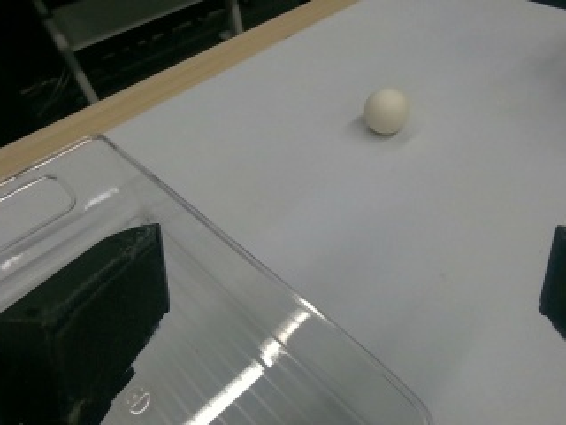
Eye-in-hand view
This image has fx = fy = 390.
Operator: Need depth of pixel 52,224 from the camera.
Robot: About 34.0 cm.
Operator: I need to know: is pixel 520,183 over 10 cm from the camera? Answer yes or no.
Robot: yes
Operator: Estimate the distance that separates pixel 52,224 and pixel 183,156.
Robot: My estimate is 12.1 cm.
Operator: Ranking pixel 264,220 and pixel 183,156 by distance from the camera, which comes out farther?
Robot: Pixel 183,156.
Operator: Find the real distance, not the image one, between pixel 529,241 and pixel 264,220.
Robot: roughly 20.0 cm
